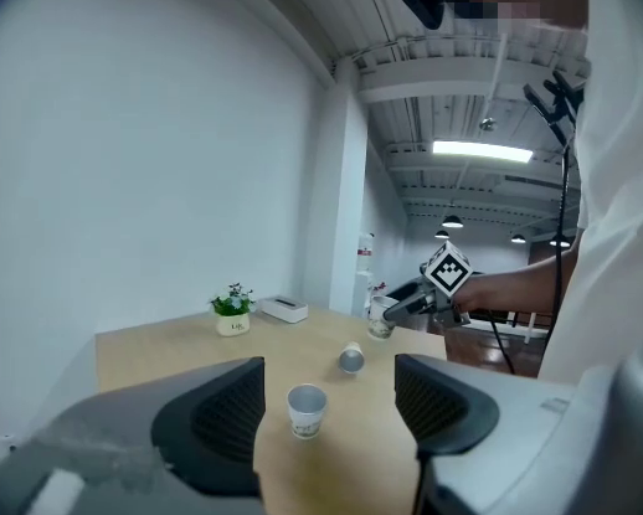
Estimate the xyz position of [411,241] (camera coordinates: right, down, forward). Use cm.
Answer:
(225.8, -40.9, 443.1)

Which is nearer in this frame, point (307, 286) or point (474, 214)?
point (307, 286)

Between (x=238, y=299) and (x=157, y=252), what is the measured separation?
15.24 inches

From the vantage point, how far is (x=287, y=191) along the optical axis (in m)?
1.18

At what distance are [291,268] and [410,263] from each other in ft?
13.10

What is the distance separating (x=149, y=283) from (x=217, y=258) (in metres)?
0.33

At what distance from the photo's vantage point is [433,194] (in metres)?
3.73

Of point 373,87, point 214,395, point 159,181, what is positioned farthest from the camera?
point 373,87

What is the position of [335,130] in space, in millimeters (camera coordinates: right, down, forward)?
(109, -977, 1285)

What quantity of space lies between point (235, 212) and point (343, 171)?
83.0 centimetres

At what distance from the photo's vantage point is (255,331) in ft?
2.21

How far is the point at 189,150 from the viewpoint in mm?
634

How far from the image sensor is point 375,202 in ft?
8.95

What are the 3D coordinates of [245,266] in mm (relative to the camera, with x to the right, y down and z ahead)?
(-419, 47, 987)

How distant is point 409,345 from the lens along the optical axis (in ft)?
2.14

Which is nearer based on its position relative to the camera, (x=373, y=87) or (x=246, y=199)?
(x=246, y=199)

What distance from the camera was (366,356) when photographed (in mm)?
570

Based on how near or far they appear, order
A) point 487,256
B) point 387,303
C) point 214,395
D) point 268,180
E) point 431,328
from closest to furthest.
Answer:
point 214,395 → point 387,303 → point 268,180 → point 431,328 → point 487,256

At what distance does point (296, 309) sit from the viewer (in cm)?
82.1

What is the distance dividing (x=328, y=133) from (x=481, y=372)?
1620 millimetres

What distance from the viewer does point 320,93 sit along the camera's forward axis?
4.193 feet

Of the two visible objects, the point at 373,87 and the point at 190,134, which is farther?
the point at 373,87

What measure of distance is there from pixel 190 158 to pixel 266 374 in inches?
34.04
